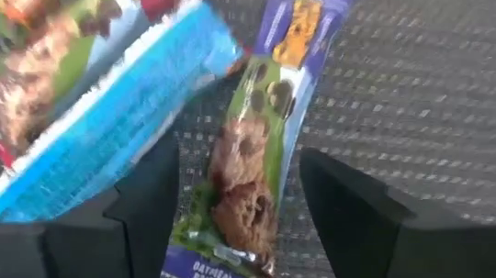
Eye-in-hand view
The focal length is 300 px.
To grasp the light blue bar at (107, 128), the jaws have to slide left.
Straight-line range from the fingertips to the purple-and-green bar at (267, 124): 0.018 m.
